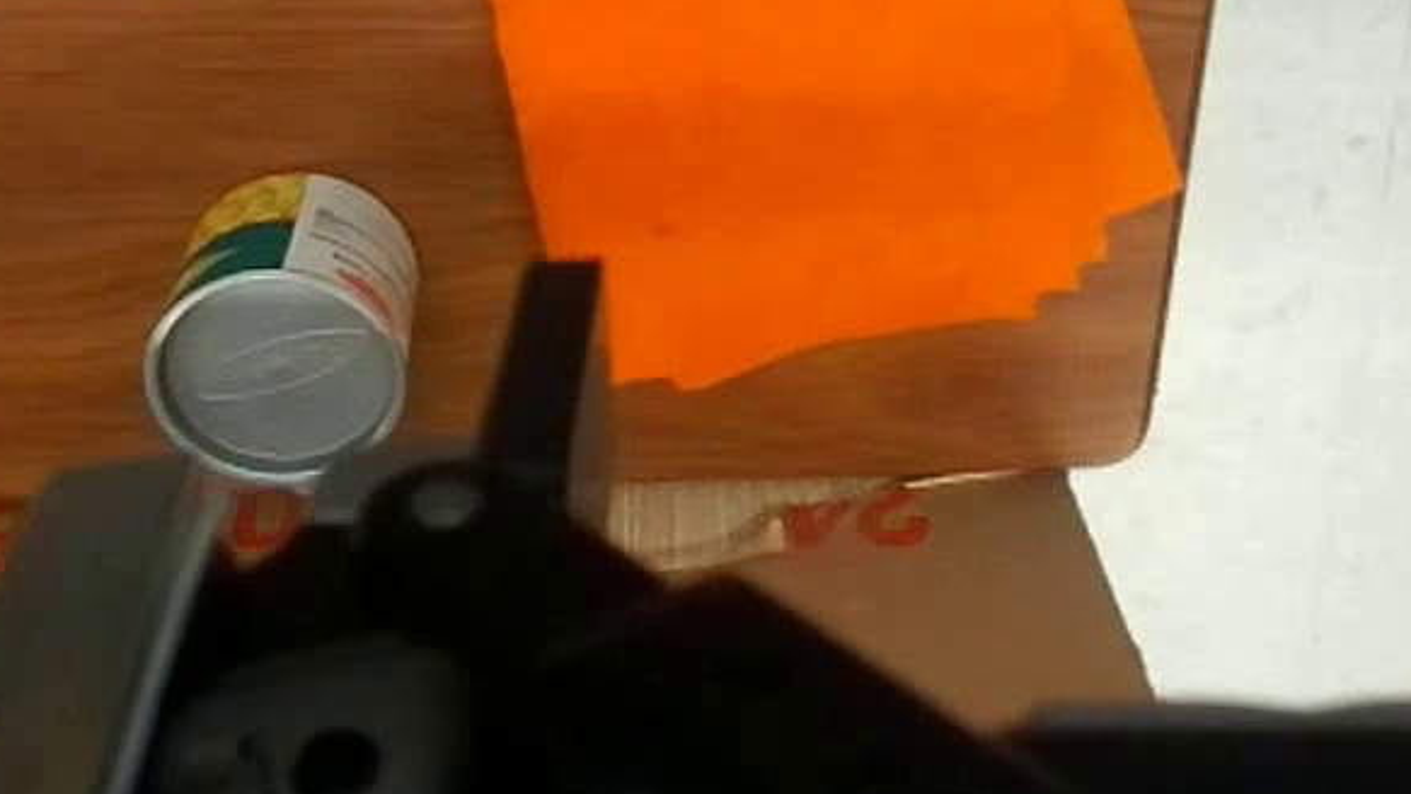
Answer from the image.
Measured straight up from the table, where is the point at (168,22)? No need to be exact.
around 0 centimeters
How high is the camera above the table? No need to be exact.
around 45 centimeters
